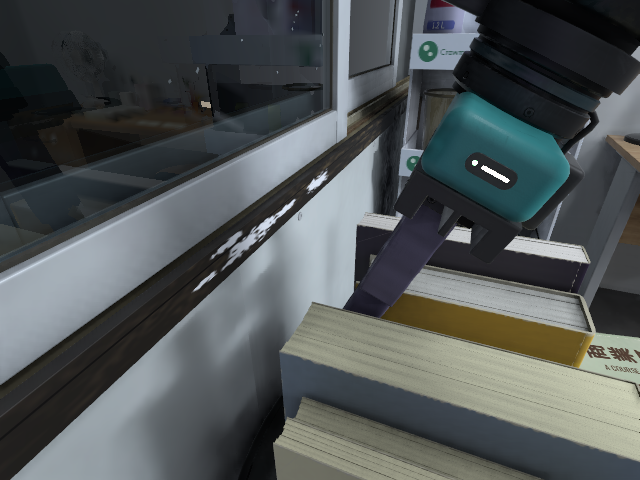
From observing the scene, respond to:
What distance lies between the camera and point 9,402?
16.8 centimetres

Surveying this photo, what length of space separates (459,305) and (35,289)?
25.9 cm

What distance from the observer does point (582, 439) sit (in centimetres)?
16.4

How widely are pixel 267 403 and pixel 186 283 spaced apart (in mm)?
257

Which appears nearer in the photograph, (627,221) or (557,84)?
(557,84)

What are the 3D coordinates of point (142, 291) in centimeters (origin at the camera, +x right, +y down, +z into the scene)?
(-12.0, 3.5, 24.8)

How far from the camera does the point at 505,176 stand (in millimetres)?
133

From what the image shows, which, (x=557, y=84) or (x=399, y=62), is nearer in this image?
(x=557, y=84)

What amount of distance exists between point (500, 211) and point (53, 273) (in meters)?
0.213

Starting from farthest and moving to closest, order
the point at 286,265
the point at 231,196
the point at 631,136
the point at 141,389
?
the point at 631,136, the point at 286,265, the point at 231,196, the point at 141,389

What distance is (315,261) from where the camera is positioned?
1.729ft

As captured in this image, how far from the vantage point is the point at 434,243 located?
0.686 ft

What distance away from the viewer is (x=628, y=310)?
65.70 inches

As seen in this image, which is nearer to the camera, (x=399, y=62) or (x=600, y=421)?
(x=600, y=421)

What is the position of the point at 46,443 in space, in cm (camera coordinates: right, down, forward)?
(-13.7, 10.2, 18.4)

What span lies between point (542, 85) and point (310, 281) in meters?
0.409

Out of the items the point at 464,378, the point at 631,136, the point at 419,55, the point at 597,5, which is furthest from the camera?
the point at 631,136

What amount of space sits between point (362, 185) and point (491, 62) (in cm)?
54.9

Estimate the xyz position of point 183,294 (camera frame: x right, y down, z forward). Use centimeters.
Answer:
(-9.7, 3.9, 26.2)

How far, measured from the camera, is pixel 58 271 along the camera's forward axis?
0.627ft

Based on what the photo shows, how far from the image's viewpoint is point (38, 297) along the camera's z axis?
0.184m

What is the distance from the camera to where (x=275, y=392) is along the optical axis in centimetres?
47.2

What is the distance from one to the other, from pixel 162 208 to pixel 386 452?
0.202 metres
